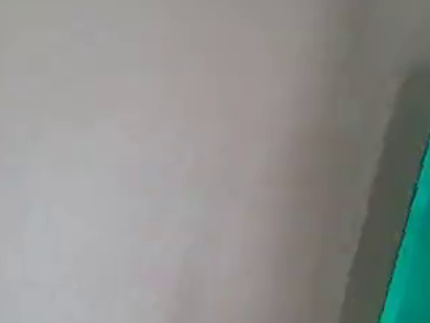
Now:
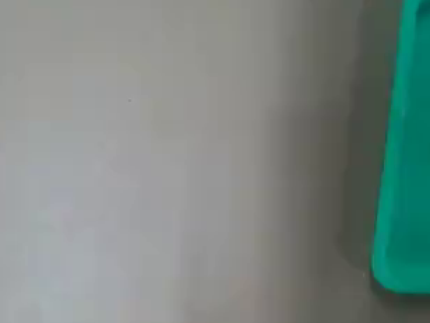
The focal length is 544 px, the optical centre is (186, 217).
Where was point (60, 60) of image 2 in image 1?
[80, 108]
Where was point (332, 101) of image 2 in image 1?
[352, 192]
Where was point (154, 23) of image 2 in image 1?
[182, 85]
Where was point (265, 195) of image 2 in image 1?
[269, 276]
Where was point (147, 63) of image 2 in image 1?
[168, 124]
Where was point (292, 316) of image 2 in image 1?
out of view
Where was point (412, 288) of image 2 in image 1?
out of view
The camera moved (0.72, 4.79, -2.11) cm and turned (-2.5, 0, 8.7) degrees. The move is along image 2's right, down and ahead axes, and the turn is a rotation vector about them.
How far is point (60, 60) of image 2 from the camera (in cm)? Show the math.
Same point in image 1: (80, 108)
Lens distortion: small
With the camera's turn undone = (80, 108) rotated by (2.5, 0, -8.7) degrees = (62, 101)
Disparity in y = 101 - 60 = 41 px
Pixels from centre = 101 - 217 = -116 px
Depth = (focal length · move down - pixels from centre · move ahead) / disparity = (544 · 4.79 - (-116) · (-2.11)) / 41 = (2605.76 - 244.76) / 41 = 2361 / 41 = 57.6 cm
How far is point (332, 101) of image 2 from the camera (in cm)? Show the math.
Same point in image 1: (352, 192)
Lens distortion: small
With the camera's turn undone = (352, 192) rotated by (2.5, 0, -8.7) degrees = (345, 143)
Disparity in y = 143 - 101 = 42 px
Pixels from centre = 143 - 217 = -74 px
Depth = (focal length · move down - pixels from centre · move ahead) / disparity = (544 · 4.79 - (-74) · (-2.11)) / 42 = (2605.76 - 156.14) / 42 = 2449.62 / 42 = 58.3 cm
